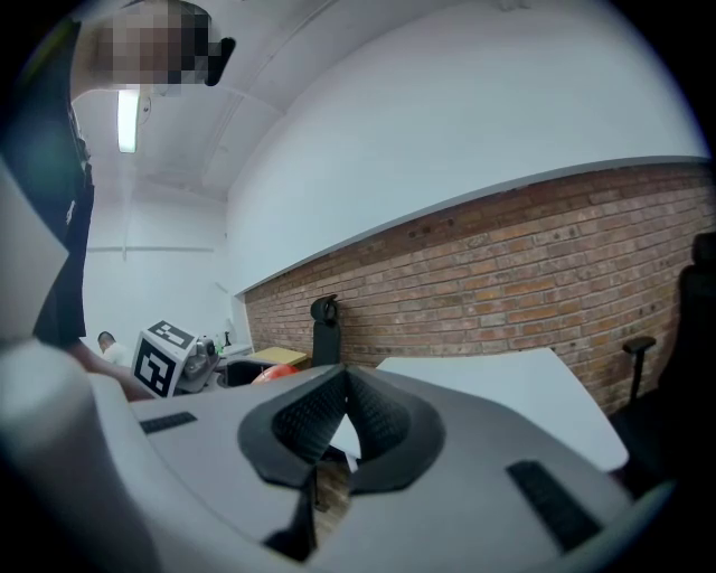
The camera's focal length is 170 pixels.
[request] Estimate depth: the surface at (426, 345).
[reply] 0.768 meters
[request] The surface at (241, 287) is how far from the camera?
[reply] 1.743 meters
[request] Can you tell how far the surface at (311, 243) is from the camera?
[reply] 0.992 meters
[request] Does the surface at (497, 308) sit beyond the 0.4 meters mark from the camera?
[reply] Yes
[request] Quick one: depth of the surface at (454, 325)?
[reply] 0.691 meters
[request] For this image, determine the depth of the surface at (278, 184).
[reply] 1.205 meters
